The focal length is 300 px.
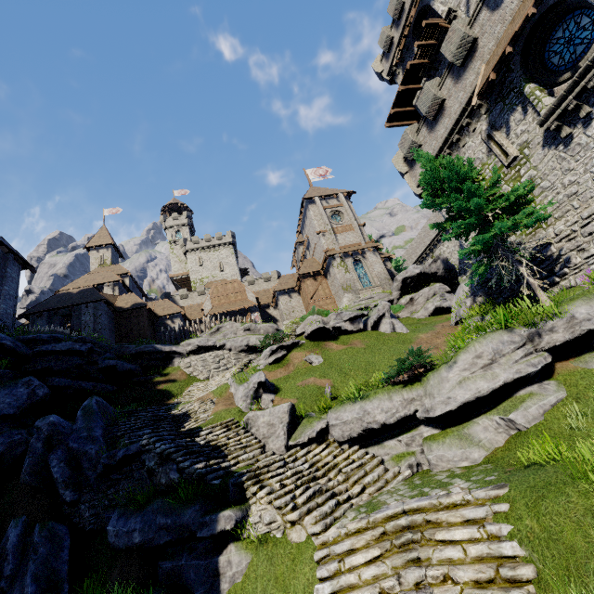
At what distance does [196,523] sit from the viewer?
7996mm

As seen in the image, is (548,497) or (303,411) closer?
(548,497)

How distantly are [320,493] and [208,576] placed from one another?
345 centimetres

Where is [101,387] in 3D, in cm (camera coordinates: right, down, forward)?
(-1286, 596, 1955)

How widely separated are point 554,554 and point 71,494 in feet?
49.2

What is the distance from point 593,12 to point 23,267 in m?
36.7

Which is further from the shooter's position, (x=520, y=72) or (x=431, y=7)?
(x=431, y=7)

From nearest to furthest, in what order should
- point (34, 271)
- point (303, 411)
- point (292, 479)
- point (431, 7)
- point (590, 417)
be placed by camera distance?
point (590, 417)
point (292, 479)
point (303, 411)
point (34, 271)
point (431, 7)

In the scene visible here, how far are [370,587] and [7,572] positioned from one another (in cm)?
1152

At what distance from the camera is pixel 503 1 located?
45.3ft

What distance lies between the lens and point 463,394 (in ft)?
27.9

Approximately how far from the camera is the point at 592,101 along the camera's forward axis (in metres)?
11.9

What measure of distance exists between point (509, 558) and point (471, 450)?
3.55 meters

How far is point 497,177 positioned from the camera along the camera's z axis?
13.6 m

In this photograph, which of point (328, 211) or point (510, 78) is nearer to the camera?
point (510, 78)

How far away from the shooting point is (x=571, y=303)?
8.61 metres

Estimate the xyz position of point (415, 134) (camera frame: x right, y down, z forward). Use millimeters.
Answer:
(8349, -11491, 20953)

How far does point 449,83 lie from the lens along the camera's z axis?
57.4 ft

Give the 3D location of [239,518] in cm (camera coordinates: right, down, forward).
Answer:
(-157, 610, 818)

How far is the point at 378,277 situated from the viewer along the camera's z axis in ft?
110

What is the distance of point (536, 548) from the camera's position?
4512mm

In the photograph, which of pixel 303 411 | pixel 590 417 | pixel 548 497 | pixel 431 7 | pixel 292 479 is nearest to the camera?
pixel 548 497

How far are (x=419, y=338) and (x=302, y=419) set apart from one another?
10.7 metres
